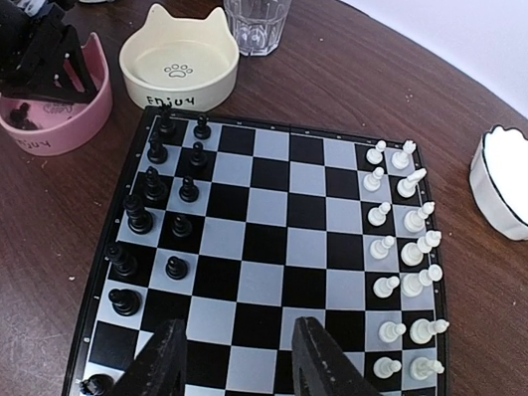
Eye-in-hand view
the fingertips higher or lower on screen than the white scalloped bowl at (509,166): lower
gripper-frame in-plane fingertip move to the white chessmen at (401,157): right 156 mm, then down 34 mm
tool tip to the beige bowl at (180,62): 329 mm
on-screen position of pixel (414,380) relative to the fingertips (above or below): below
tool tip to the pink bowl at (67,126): 251 mm
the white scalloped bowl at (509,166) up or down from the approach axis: down
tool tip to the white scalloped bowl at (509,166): 400 mm
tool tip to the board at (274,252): 157 mm
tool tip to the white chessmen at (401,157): 263 mm
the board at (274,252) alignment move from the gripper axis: right 28 mm, then down 78 mm
